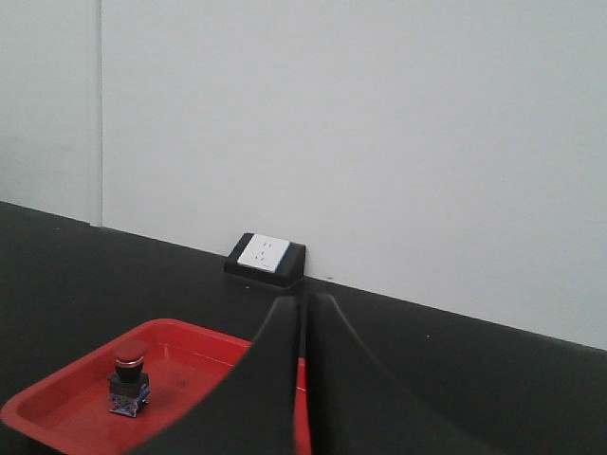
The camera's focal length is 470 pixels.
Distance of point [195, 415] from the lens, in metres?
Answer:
Its depth is about 0.069 m.
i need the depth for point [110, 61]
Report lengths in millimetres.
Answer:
Somewhere near 1102 mm.
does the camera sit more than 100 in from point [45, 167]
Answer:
no
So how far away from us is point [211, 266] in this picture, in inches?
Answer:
Somewhere near 39.6 in.
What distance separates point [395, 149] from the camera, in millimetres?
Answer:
The camera is 882 mm from point [395, 149].
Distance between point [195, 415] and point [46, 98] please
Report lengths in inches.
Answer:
Roughly 52.7 in in a straight line.
